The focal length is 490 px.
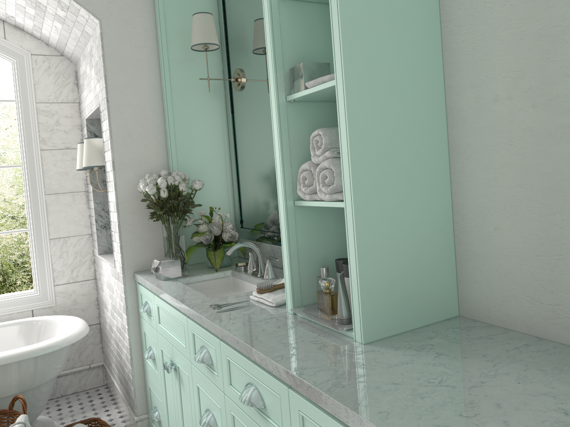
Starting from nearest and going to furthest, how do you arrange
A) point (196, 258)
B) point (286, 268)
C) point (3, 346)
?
point (286, 268) → point (196, 258) → point (3, 346)

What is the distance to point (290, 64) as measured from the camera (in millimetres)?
1965

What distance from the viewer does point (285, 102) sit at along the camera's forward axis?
6.40 feet

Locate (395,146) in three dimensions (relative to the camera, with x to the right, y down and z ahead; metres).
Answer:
(0.37, -0.15, 1.64)

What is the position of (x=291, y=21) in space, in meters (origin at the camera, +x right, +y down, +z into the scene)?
(0.03, -0.68, 1.97)

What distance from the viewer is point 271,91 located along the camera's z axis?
196cm

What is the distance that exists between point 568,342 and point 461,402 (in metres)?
0.51

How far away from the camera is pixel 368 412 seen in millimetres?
1144

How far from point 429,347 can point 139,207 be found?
2215 millimetres

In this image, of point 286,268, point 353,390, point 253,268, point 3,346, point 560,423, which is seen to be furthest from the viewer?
point 3,346

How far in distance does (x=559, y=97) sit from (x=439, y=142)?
0.42m

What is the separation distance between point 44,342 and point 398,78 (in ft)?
8.95

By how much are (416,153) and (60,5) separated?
103 inches

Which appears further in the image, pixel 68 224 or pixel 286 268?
pixel 68 224

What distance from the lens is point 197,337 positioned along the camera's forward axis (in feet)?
7.11

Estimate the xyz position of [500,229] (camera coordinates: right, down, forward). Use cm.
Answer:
(70, 12, 161)

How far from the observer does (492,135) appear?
1604 millimetres

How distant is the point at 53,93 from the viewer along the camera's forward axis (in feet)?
13.3

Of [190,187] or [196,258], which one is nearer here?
[190,187]

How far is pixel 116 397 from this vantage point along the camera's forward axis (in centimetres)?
387

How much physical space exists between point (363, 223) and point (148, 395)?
227cm

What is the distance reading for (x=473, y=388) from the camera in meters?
1.22

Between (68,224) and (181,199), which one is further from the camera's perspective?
(68,224)
